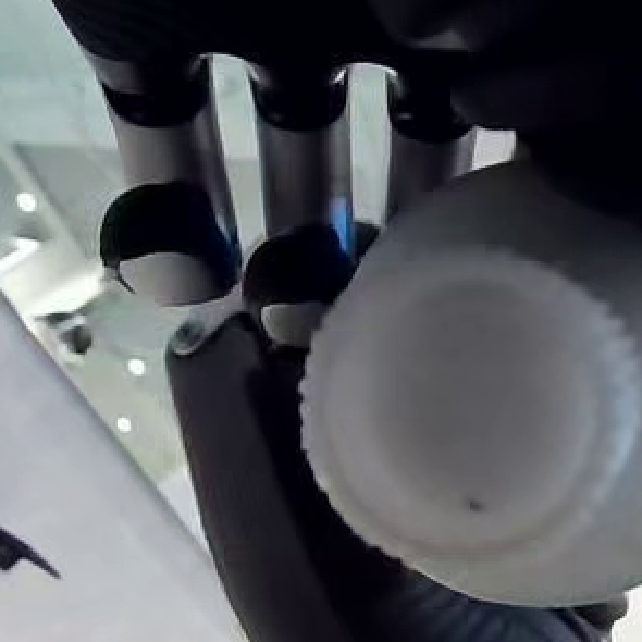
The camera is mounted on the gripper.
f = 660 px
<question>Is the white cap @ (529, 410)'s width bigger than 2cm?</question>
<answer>yes</answer>
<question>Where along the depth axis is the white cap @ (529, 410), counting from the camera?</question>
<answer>0.073m</answer>
